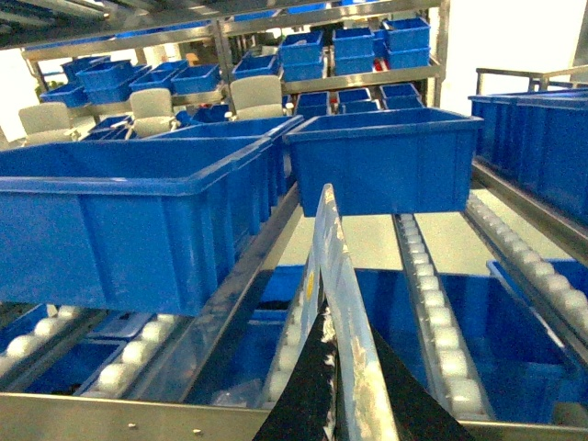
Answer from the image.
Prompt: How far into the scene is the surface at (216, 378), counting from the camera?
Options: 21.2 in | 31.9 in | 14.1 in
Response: 14.1 in

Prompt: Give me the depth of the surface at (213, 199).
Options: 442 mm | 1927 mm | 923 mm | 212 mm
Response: 442 mm

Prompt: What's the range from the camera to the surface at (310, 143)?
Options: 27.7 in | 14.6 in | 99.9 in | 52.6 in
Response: 27.7 in

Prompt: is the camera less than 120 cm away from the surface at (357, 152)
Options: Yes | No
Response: Yes

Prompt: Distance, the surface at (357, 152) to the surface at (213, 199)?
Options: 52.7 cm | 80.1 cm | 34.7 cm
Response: 34.7 cm

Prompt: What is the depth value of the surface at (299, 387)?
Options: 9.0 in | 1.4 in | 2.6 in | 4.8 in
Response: 2.6 in

